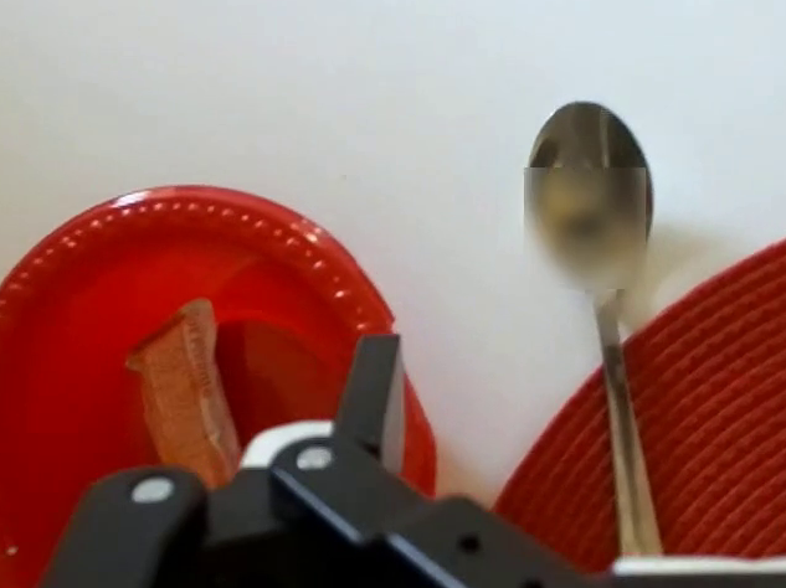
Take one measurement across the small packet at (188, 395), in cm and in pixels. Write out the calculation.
True span ≈ 2.5 cm
Endpoints: (143, 404), (222, 389)
Span in pixels = √((222 − 143)² + (404 − 389)²) = 80 px
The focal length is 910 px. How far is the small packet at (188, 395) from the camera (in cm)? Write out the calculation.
Distance = focal length × true span / span in pixels = 910 × 2.5 / 80 = 28.4 cm
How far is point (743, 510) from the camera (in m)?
0.26
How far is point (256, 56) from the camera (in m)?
0.31
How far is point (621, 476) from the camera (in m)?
0.26
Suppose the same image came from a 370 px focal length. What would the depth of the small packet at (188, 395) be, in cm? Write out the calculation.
Distance = focal length × true span / span in pixels = 370 × 2.5 / 80 = 11.6 cm
